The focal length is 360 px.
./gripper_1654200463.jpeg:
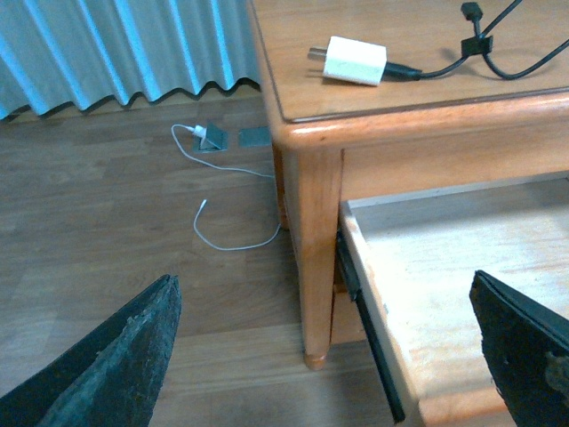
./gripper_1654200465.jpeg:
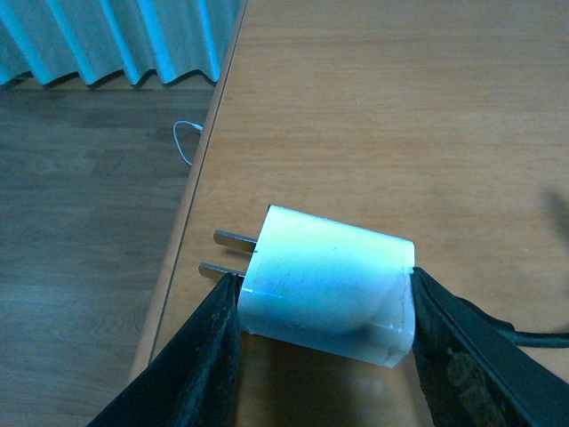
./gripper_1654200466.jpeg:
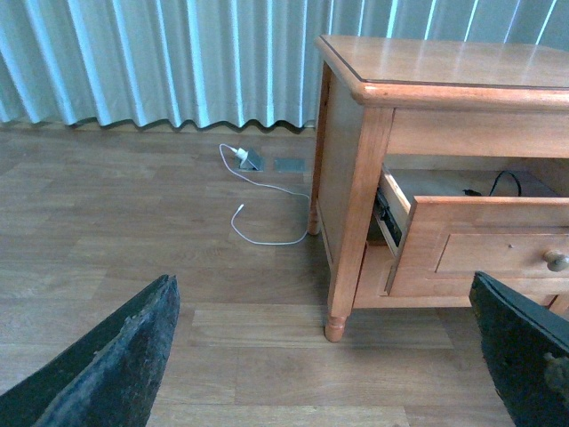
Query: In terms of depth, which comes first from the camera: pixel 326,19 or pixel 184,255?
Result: pixel 184,255
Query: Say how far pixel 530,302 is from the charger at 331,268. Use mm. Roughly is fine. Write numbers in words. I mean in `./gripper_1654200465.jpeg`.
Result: seventy-one millimetres
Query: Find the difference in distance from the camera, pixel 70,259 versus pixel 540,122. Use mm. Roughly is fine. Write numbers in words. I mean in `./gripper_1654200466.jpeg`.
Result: four hundred fifty-two millimetres
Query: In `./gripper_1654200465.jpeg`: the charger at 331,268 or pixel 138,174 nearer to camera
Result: the charger at 331,268
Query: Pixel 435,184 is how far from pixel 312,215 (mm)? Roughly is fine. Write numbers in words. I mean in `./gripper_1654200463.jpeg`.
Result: one hundred sixteen millimetres
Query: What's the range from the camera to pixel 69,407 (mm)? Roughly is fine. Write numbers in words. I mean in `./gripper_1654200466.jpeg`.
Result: sixty-two millimetres
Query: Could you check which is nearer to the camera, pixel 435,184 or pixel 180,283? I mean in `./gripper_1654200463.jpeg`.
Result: pixel 435,184
